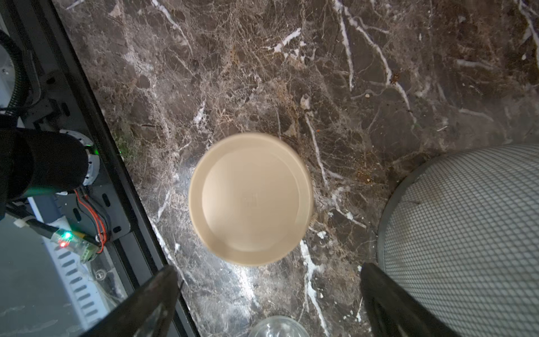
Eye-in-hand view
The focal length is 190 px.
<question>Compute the up-down displacement of the lid from the gripper's pointing axis in the end effector's frame.</question>
<answer>up by 1.9 cm</answer>
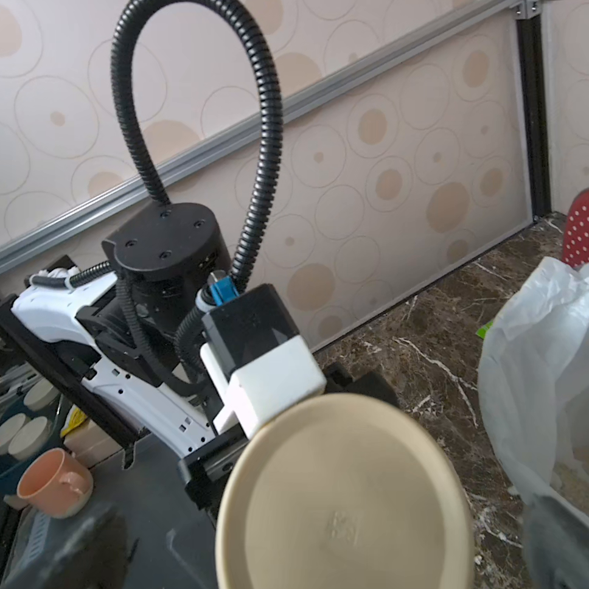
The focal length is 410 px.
<question>Compute the up-down displacement of the lid from the gripper's pointing axis in the end effector's frame.</question>
<answer>down by 3.0 cm</answer>
